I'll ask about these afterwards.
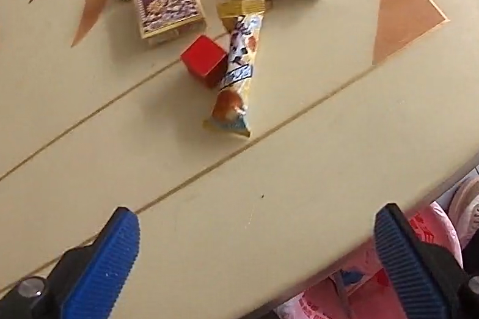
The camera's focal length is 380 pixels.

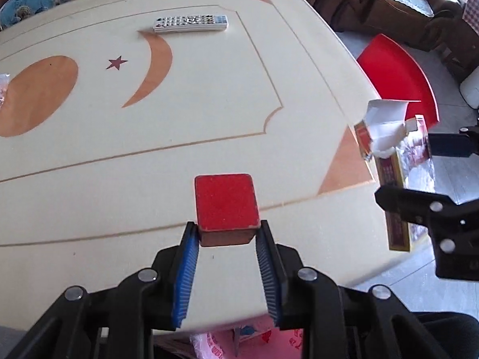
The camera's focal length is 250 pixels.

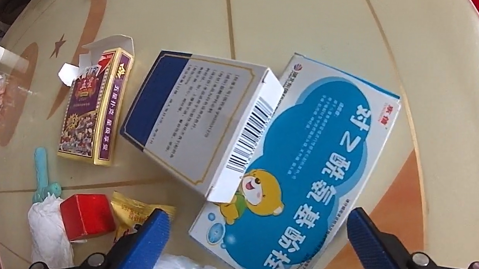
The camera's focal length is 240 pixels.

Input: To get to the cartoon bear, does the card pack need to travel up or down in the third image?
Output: down
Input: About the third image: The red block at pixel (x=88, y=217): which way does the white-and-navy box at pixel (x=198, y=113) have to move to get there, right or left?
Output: left
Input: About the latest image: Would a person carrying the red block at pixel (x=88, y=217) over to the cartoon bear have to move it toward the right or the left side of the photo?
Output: right
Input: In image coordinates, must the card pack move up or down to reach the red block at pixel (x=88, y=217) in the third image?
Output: down
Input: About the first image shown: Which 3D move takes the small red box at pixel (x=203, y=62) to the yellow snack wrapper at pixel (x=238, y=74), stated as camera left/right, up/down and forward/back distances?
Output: right: 0.029 meters, down: 0.010 meters, back: 0.005 meters
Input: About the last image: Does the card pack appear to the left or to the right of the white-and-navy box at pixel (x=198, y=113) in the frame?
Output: left
